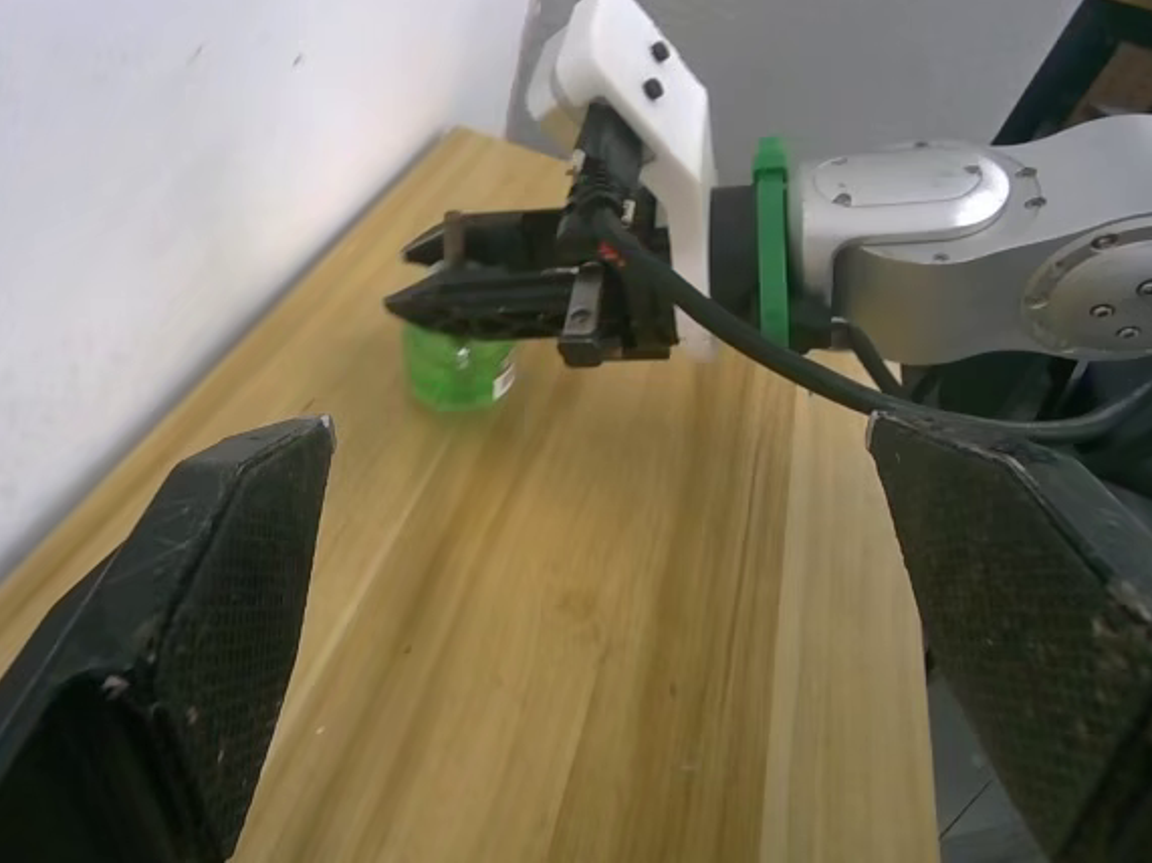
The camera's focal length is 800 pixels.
Input: Along whichever side is longest, how long is the liquid bottle? A rough figure will do.
Output: 4 centimeters
